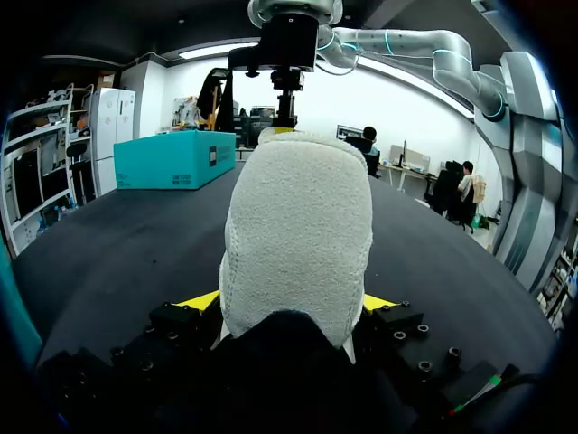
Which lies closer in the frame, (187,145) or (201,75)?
(187,145)

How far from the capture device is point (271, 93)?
2581 millimetres

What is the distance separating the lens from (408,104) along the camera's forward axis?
2.532 meters

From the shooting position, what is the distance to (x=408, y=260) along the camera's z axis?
0.689 ft

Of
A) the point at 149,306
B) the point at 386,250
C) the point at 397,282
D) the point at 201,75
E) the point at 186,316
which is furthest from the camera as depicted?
the point at 201,75

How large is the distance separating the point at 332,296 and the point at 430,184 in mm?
3915

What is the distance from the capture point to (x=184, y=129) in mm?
2731

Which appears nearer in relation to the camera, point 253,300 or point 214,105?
point 253,300

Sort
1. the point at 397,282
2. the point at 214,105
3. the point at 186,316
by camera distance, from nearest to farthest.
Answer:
the point at 186,316
the point at 397,282
the point at 214,105

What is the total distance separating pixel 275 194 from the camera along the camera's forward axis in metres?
0.067

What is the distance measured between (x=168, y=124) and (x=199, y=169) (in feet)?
11.349

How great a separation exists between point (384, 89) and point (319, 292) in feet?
12.427

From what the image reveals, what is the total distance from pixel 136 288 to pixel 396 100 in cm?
392.6

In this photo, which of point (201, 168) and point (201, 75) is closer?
point (201, 168)

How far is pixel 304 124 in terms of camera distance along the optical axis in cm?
280.8

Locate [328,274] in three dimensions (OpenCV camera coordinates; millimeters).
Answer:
(14, 19, 65)

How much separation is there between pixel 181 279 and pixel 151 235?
0.364 feet

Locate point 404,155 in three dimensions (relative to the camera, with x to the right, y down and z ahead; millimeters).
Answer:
(2052, -1172, 2767)

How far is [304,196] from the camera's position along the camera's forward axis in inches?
2.62

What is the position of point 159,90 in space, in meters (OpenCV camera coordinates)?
(-2.348, -2.393, 2.274)

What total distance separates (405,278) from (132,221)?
396mm

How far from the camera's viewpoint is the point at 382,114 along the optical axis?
105.27 inches

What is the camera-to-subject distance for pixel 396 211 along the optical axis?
40.1cm
